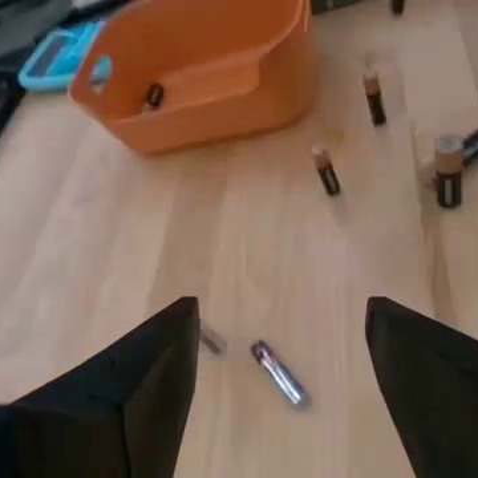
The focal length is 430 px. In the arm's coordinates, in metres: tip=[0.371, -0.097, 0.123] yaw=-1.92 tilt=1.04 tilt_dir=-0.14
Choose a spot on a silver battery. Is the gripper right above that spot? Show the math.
Silver battery: pixel (288, 384)
Spot straight below the gripper: (369, 439)
Gap right in the image ≈ -0.038 m
Gap up in the image ≈ 0.030 m
Image right, in the arm's axes = (cos(yaw), sin(yaw)) = (cos(-1.92), sin(-1.92)) = (-0.342, -0.940)
Image up, in the arm's axes = (-sin(yaw), cos(yaw)) = (0.940, -0.342)
Move = gap right * image right + gap up * image up = -0.038 * (-0.342, -0.940) + 0.030 * (0.940, -0.342) = (0.041, 0.025) m
Goal = tip + move = (0.371, -0.097) + (0.041, 0.025) = (0.412, -0.072) m
Distance to move = sqrt(0.041^2 + 0.025^2) = 0.048 m
Lined up (within 0.02 m)? 0.048 >= 0.02, so no
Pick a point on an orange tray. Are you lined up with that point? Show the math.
Orange tray: pixel (223, 51)
Spot straight below the gripper: (369, 439)
Gap right in the image ≈ -0.079 m
Gap up in the image ≈ 0.364 m
Image right, in the arm's axes = (cos(yaw), sin(yaw)) = (cos(-1.92), sin(-1.92)) = (-0.342, -0.940)
Image up, in the arm's axes = (-sin(yaw), cos(yaw)) = (0.940, -0.342)
Move = gap right * image right + gap up * image up = -0.079 * (-0.342, -0.940) + 0.364 * (0.940, -0.342) = (0.369, -0.050) m
Goal = tip + move = (0.371, -0.097) + (0.369, -0.050) = (0.740, -0.147) m
Distance to move = sqrt(0.369^2 + (-0.050)^2) = 0.372 m
Lined up (within 0.02 m)? 0.372 >= 0.02, so no
